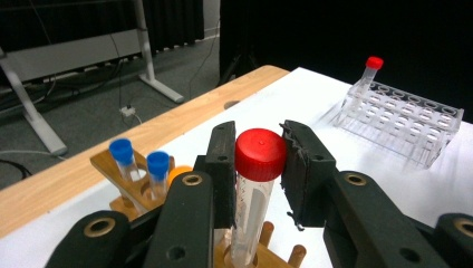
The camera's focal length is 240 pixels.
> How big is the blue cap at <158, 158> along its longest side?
About 2.2 cm.
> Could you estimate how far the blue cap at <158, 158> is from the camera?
About 18.1 cm.
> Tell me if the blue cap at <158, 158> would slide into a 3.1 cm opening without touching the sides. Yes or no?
Yes.
